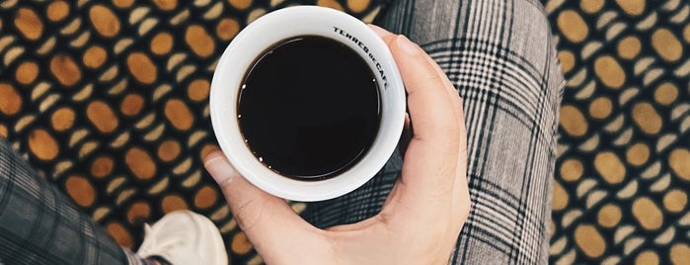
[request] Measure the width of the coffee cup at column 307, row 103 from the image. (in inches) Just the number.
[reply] 3
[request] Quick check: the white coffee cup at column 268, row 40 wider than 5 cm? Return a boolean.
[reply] True
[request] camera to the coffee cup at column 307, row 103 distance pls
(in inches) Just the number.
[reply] 18
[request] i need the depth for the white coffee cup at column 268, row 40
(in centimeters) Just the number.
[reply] 44
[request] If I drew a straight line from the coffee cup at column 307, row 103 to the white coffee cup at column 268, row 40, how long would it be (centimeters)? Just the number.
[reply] 4
